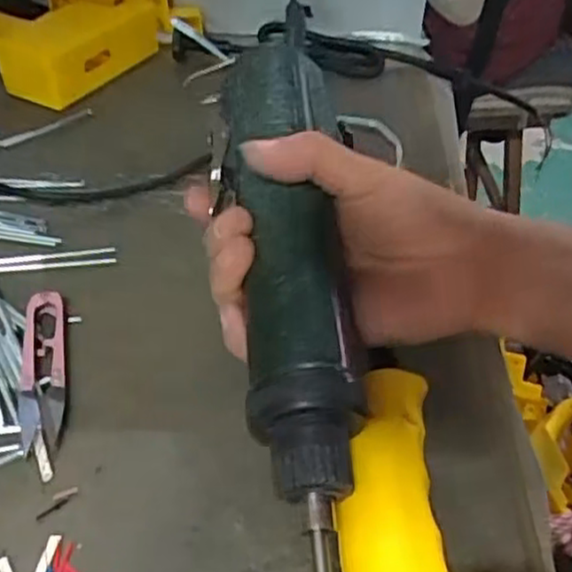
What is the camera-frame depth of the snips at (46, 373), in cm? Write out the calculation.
Opposite edges: (48, 291), (48, 452)
True span across the view ~ 8.1 cm
Span in pixels = 452 - 291 = 161 px
Focal length ~ 710 px
Depth = focal length * true span / span in pixels = 710 * 8.1 / 161 = 35.7 cm
